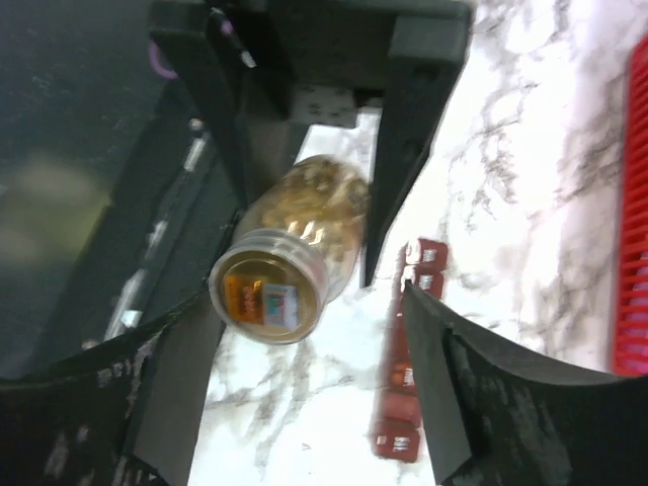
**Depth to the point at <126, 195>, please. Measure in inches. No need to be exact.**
approximately 16 inches

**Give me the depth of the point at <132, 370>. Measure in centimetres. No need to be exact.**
approximately 8 centimetres

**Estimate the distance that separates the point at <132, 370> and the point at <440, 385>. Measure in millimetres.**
approximately 71 millimetres

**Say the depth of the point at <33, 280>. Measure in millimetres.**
approximately 377 millimetres

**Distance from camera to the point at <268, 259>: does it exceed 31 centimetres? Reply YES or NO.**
NO

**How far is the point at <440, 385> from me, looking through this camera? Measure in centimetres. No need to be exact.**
approximately 10 centimetres

